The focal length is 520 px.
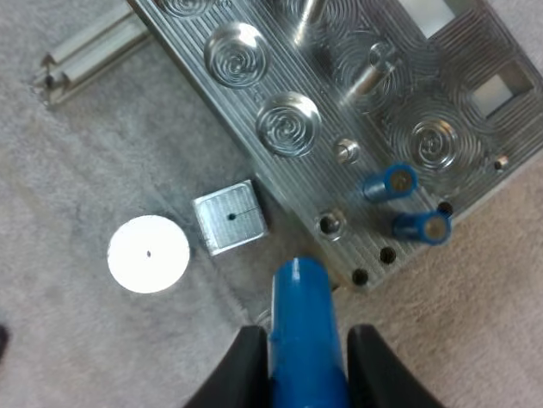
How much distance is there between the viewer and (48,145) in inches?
14.09

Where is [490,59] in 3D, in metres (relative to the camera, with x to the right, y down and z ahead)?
(0.138, -0.091, 0.333)

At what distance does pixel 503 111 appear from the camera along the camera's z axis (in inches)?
13.15

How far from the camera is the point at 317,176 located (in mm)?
319

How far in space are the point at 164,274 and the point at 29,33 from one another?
0.188m

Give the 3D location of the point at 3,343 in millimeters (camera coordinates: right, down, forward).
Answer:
(-176, 92, 349)

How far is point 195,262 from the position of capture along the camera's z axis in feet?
1.192

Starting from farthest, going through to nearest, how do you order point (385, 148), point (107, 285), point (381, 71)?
point (107, 285) > point (385, 148) > point (381, 71)

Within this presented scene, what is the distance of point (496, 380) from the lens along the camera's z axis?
0.379 metres

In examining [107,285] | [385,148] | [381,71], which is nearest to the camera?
[381,71]

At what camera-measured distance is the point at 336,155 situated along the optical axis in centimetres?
32.1

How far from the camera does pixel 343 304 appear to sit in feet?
1.221

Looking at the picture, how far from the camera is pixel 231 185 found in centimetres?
36.7

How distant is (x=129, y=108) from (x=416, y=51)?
7.57 inches

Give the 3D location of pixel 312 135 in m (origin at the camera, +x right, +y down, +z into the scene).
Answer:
(0.025, -0.042, 0.321)

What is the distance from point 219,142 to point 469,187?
169mm

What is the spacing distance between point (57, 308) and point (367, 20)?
274mm

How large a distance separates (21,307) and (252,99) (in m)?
0.206

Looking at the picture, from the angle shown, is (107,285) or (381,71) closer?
(381,71)

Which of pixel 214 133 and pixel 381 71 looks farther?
pixel 214 133

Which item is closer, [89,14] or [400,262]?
[400,262]

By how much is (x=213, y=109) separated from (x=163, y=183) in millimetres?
74

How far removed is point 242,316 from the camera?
1.194ft
